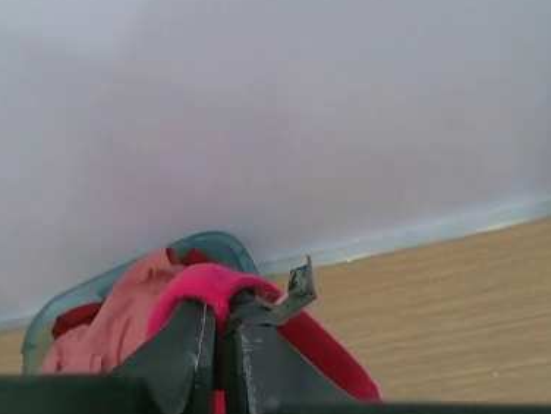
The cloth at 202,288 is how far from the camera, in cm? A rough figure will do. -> 13 centimeters, roughly.
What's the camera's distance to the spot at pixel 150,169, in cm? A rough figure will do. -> It's 77 centimeters away.
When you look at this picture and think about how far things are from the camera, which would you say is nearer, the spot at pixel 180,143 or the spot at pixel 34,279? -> The nearer one is the spot at pixel 180,143.
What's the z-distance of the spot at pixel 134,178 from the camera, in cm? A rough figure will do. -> 78 centimeters or so.
